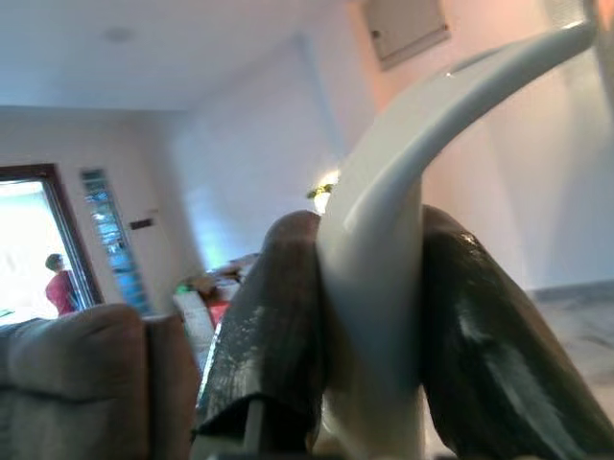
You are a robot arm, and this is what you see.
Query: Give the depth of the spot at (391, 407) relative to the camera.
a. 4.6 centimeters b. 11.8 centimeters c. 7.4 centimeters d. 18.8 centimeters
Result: c
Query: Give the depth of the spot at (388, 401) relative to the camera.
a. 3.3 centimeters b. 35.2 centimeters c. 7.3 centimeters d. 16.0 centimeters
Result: c
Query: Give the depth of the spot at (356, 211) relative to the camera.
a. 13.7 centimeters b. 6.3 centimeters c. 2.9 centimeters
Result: b
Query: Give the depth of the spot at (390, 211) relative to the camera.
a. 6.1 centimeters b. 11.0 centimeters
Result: a
